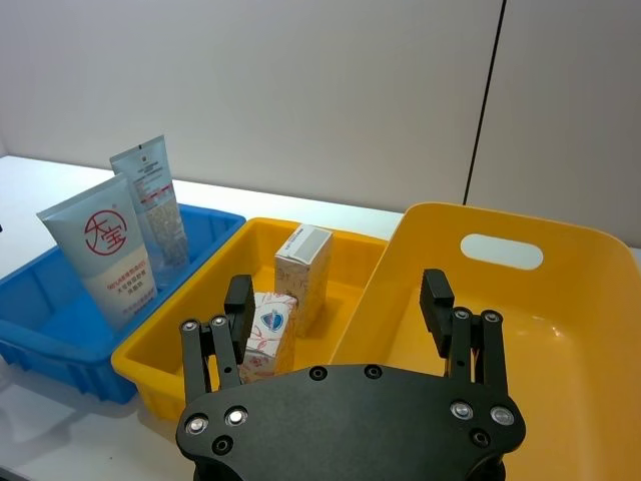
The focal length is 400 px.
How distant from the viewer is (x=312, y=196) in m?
0.679

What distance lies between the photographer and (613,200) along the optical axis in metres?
0.519

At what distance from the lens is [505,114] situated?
1.676 feet

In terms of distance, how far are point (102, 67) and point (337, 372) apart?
0.745 meters

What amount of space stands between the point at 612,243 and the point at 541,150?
0.673 feet

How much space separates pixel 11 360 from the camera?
0.381m

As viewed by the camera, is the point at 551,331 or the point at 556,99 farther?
the point at 556,99

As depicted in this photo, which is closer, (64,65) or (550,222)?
(550,222)

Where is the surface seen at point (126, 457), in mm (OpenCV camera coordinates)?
(-158, 177, 315)

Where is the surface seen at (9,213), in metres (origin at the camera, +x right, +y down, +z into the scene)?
(-0.518, -0.041, 0.645)

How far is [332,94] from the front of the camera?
0.569m

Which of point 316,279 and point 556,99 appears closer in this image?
point 316,279

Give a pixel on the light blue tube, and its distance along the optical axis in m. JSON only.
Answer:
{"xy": [99, 251], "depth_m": 0.337}

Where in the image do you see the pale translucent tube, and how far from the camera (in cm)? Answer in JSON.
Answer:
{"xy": [155, 200], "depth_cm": 39.8}

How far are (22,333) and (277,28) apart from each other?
1.541 feet

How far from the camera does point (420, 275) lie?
0.459 meters

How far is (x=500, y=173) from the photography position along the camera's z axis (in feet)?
1.823

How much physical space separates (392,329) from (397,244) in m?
0.093

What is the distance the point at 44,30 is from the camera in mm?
664
